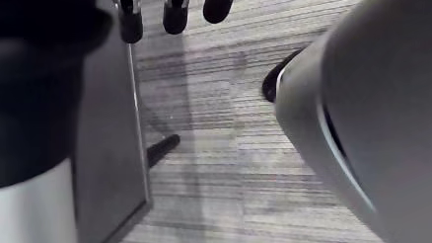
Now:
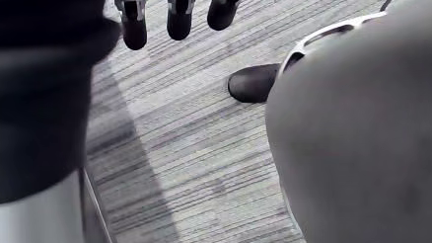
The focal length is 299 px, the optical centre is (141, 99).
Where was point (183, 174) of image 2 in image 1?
[212, 41]
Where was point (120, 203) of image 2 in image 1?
[145, 58]
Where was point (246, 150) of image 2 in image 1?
[281, 30]
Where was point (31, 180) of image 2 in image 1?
on the gripper
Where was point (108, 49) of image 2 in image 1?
on the gripper
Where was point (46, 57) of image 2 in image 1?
on the gripper
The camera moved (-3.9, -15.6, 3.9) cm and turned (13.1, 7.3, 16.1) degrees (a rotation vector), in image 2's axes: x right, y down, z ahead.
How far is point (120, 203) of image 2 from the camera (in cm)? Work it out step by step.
Same point in image 1: (145, 58)
Lens distortion: small
With the camera's turn undone = (145, 58) rotated by (-13.1, -7.3, -16.1) degrees = (105, 132)
Parallax in y = 132 - 203 = -71 px
Pixels from centre = 132 - 99 = 33 px
Depth = (focal length · move down - pixels from centre · move ahead) / parallax = (299 · (-15.6) - 33 · 3.9) / (-71) = (-4664.4 - 128.7) / (-71) = -4793.1 / (-71) = 67.5 cm
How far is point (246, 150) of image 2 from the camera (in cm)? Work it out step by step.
Same point in image 1: (281, 30)
Lens distortion: small
With the camera's turn undone = (281, 30) rotated by (-13.1, -7.3, -16.1) degrees = (220, 72)
Parallax in y = 72 - 150 = -78 px
Pixels from centre = 72 - 99 = -27 px
Depth = (focal length · move down - pixels from centre · move ahead) / parallax = (299 · (-15.6) - (-27) · 3.9) / (-78) = (-4664.4 - (-105.3)) / (-78) = -4559.1 / (-78) = 58.5 cm
